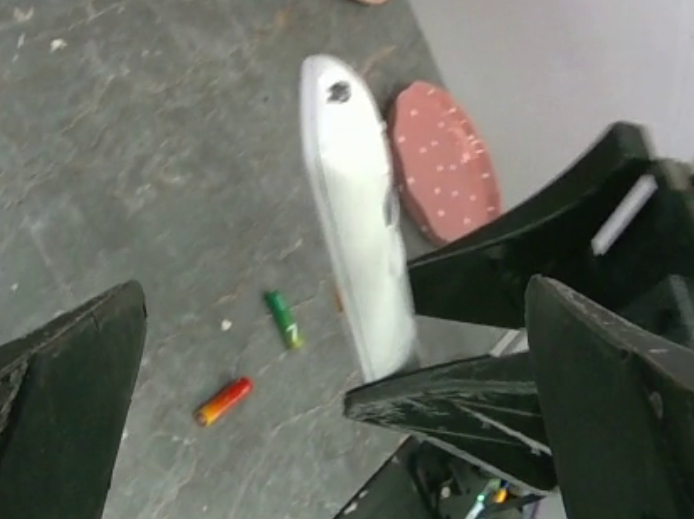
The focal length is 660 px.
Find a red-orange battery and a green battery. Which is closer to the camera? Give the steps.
Red-orange battery: at (234, 392), depth ≈ 40.4 cm
Green battery: at (283, 313), depth ≈ 46.1 cm
Comparison: 40.4 < 46.1
Closer to the camera: red-orange battery
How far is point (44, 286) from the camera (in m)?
0.345
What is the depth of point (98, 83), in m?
0.413
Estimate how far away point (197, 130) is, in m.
0.465
